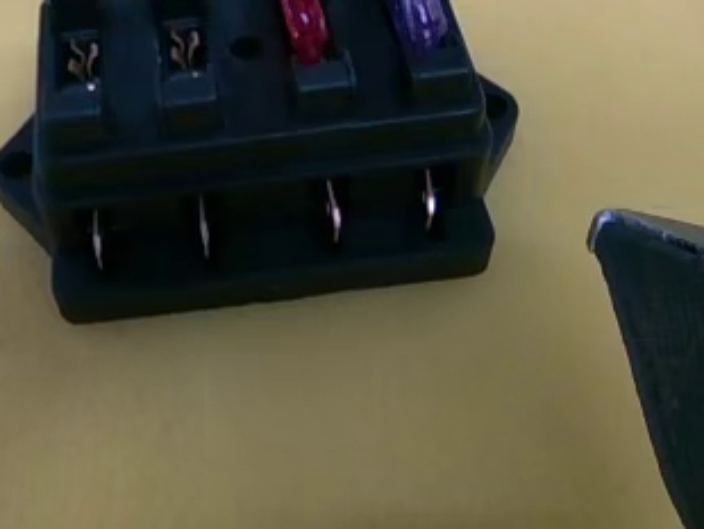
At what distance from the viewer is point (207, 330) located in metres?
0.13

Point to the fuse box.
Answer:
[262, 135]

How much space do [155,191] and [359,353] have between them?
37mm

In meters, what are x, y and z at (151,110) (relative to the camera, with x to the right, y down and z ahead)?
(-0.027, -0.021, 0.118)

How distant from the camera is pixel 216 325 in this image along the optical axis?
0.427 feet

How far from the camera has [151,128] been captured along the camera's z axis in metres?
0.12

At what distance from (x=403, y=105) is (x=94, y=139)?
4.1 centimetres

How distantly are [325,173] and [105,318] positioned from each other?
38 mm

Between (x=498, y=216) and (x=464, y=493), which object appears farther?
(x=498, y=216)

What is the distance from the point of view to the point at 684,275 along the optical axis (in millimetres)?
91

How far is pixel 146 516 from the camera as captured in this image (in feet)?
0.37

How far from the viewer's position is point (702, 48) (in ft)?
0.53

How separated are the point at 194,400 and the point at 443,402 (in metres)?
0.03

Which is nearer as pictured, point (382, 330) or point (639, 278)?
point (639, 278)

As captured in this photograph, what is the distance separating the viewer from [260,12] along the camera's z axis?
128 mm

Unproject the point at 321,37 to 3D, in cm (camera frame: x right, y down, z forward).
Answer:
(-0.4, -3.1, 12.1)

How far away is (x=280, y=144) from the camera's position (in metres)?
0.12

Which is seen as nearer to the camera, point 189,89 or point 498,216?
point 189,89
